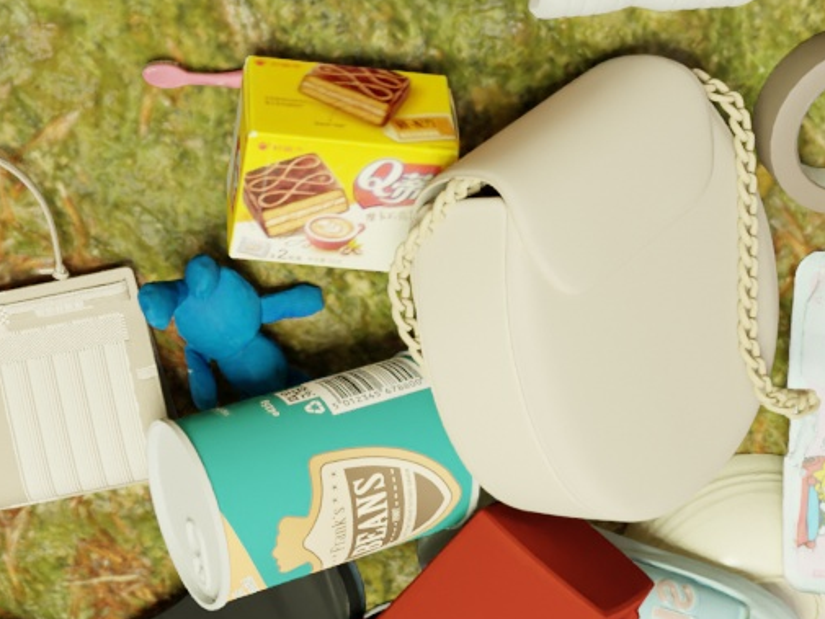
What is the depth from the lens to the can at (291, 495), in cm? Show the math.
Opposite edges: (157, 523), (442, 424)
Real span across the view ≈ 15.7 cm
Apparent span = √((442 − 157)² + (523 − 424)²) = 302 px
Focal length ≈ 1500 px
Distance = focal length × real span ÷ apparent span = 1500 × 15.7 ÷ 302 = 78.0 cm
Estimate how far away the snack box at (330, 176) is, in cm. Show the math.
Opposite edges: (233, 154), (460, 154)
Real span across the view ≈ 11.4 cm
Apparent span = 460 − 233 = 227 px
Distance = focal length × real span ÷ apparent span = 1500 × 11.4 ÷ 227 = 75.3 cm
